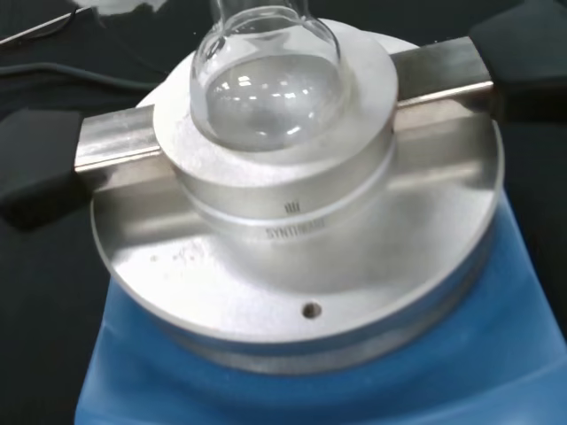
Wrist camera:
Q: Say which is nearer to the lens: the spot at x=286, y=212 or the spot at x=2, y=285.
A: The spot at x=286, y=212.
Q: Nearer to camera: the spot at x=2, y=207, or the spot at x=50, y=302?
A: The spot at x=2, y=207.
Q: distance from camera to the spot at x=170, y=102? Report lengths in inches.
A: 7 in.
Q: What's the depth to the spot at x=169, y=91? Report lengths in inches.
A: 7 in.
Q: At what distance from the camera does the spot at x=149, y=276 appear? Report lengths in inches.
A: 7 in.
